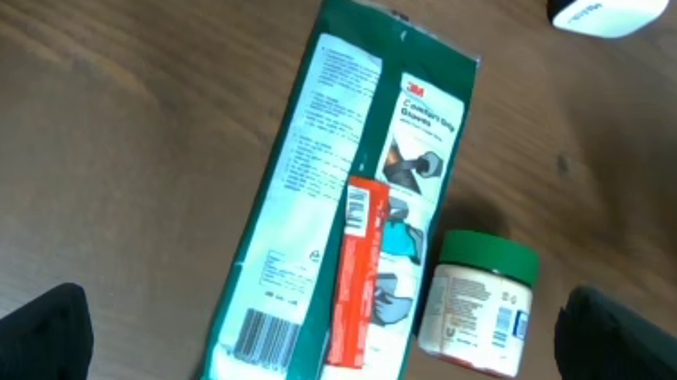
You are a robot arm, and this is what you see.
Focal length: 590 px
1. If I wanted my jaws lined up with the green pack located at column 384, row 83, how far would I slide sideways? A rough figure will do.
right 5 cm
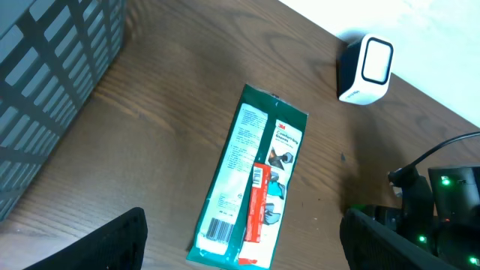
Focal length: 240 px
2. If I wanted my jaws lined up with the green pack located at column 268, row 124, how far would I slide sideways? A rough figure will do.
right 5 cm
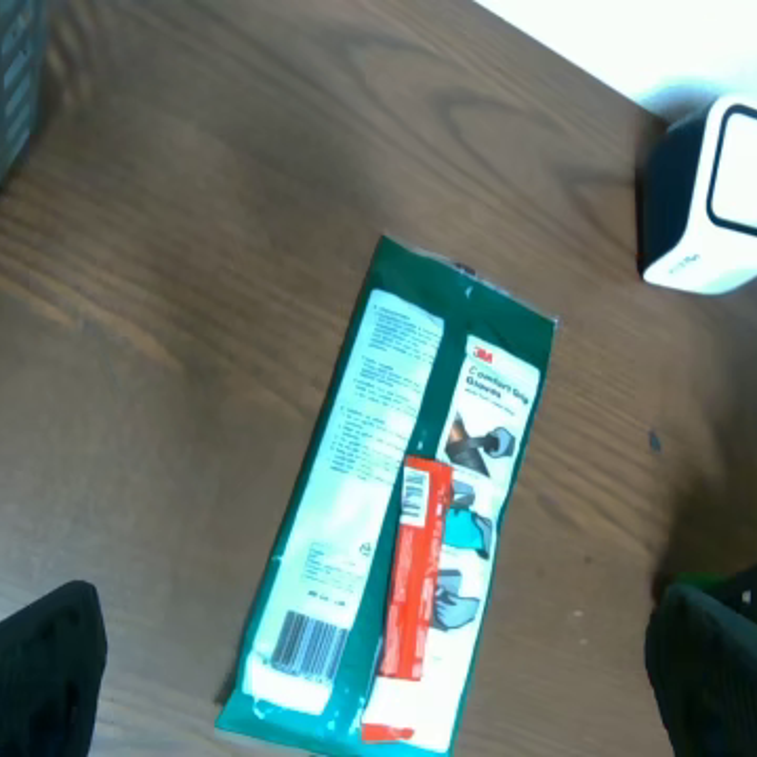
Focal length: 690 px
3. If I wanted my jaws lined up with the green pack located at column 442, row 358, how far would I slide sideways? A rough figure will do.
right 4 cm
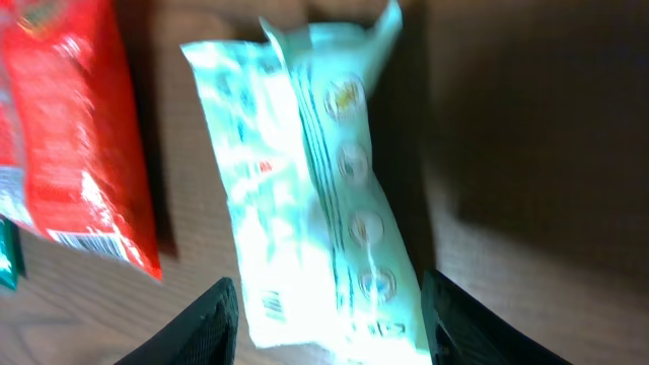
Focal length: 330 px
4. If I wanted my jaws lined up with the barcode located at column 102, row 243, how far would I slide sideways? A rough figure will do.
left 11 cm
